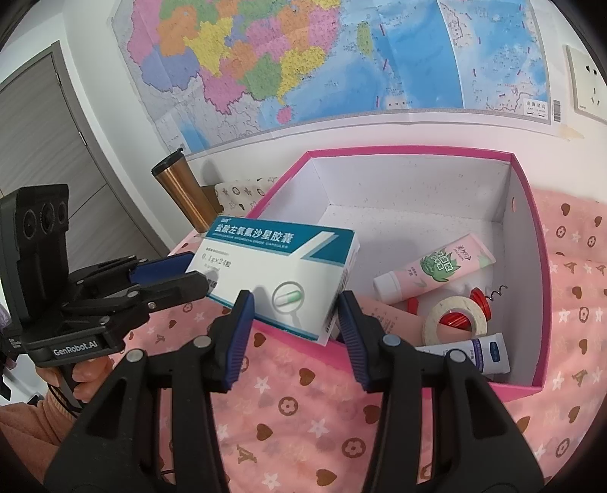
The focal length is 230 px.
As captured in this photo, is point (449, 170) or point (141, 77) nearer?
point (449, 170)

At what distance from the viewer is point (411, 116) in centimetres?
24.2

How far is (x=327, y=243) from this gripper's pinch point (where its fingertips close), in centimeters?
3.8

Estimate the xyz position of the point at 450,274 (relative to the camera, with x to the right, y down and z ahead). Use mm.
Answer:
(158, 37, 196)

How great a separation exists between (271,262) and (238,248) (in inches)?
1.22

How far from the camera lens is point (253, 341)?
25.9 centimetres

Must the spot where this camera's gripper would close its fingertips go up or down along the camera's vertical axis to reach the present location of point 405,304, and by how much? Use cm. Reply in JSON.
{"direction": "down", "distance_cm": 3.1}

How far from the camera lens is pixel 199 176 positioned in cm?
63.8

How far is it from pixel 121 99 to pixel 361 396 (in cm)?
105.4

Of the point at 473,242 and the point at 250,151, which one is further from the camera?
the point at 250,151

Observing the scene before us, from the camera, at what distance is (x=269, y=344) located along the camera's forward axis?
9.83 inches

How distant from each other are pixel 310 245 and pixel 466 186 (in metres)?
0.234

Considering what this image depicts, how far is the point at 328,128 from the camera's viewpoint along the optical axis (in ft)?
1.066

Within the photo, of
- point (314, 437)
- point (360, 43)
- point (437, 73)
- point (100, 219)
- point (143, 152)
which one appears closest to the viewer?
point (314, 437)

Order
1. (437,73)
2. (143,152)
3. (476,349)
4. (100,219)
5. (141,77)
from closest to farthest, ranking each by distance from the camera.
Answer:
(476,349), (437,73), (141,77), (143,152), (100,219)

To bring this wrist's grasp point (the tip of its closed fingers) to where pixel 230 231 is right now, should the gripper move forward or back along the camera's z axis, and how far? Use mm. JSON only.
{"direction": "forward", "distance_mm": 37}

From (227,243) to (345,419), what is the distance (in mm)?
184

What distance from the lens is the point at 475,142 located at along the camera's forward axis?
21.0cm

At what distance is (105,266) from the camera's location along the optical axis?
0.154 meters

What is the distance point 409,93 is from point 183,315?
455mm

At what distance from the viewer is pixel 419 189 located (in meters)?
0.273

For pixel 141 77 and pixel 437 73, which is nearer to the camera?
pixel 437 73

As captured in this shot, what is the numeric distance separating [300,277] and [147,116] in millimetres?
772

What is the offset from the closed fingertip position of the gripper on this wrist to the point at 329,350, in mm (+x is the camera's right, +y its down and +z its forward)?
(23, 42, 18)

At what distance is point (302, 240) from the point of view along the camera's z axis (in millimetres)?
137

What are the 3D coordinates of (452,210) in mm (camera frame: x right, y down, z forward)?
(213, -38, 262)

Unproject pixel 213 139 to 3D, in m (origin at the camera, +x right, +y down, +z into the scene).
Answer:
(-0.187, -0.228, 0.485)
